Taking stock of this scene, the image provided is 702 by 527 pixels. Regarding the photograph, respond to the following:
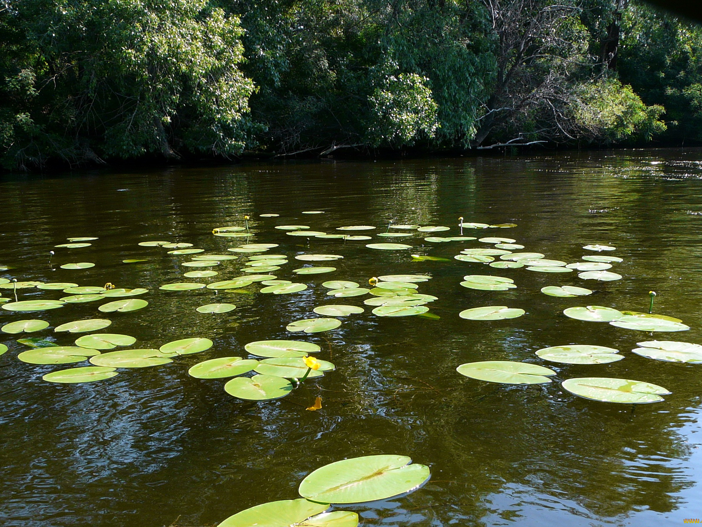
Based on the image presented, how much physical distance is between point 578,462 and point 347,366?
1035mm

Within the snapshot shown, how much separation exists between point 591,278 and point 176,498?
9.99ft

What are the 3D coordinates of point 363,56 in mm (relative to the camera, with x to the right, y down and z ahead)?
(405, -6570, 19373)

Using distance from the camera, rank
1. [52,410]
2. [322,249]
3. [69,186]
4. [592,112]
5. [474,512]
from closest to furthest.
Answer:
1. [474,512]
2. [52,410]
3. [322,249]
4. [69,186]
5. [592,112]

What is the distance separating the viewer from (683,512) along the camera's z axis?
5.24 ft

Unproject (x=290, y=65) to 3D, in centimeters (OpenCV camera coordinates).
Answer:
(-188, -614, 1883)

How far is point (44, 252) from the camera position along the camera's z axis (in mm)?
5088

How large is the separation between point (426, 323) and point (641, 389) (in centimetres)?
111

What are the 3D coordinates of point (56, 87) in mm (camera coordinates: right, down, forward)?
(-8070, -4832, 16378)

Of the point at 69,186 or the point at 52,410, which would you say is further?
the point at 69,186

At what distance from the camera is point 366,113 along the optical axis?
18.5m

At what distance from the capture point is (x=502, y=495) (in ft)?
5.50

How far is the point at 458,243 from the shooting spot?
5257mm

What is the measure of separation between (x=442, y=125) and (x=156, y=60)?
28.1 feet

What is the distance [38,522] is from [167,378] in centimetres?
94

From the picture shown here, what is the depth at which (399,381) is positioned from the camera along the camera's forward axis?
243 cm

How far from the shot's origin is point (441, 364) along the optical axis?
8.48 ft

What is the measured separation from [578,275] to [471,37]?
53.9ft

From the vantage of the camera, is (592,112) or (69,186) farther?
(592,112)

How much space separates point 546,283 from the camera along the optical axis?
3.87 m

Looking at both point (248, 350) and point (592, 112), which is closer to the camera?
point (248, 350)

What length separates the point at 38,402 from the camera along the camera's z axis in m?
2.24

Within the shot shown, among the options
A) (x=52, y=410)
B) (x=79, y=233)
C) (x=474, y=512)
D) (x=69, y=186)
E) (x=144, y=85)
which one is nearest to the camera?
(x=474, y=512)
